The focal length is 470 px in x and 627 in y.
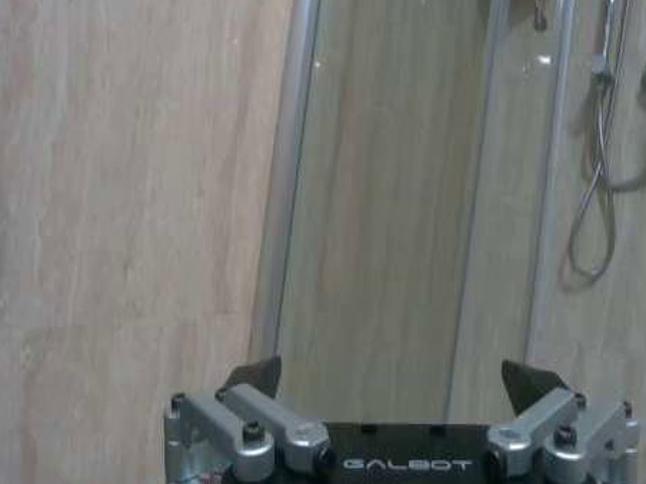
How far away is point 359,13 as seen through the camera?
80.3cm

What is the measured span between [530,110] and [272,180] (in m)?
0.445

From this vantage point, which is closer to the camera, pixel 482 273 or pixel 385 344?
pixel 482 273

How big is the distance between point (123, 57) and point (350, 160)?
13.86 inches

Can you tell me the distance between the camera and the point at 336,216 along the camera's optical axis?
2.623 feet

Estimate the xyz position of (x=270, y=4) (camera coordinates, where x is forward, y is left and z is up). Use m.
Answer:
(0.821, 0.091, 0.310)

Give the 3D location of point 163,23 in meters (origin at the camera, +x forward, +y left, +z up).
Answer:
(0.692, 0.228, 0.237)

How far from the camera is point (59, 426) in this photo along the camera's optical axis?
2.169ft

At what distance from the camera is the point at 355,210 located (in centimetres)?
77.7

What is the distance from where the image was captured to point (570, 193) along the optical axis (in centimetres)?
127.7

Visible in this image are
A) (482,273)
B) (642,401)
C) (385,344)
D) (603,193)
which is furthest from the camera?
(603,193)

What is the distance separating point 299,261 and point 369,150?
0.641 feet

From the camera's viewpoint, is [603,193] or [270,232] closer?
[270,232]

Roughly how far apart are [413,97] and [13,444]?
2.100 ft

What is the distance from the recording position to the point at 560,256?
50.45 inches

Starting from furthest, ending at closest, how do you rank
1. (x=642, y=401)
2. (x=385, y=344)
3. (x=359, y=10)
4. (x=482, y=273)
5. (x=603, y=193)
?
(x=603, y=193), (x=642, y=401), (x=359, y=10), (x=385, y=344), (x=482, y=273)

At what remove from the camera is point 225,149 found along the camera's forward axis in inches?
31.05

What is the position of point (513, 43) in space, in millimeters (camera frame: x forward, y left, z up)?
(636, -269, 211)

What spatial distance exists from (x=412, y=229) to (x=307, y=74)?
0.300 metres

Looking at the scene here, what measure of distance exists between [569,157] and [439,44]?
711 millimetres

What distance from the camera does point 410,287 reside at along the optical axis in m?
0.704

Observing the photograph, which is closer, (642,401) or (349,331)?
(349,331)

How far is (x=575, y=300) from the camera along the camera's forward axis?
1254mm
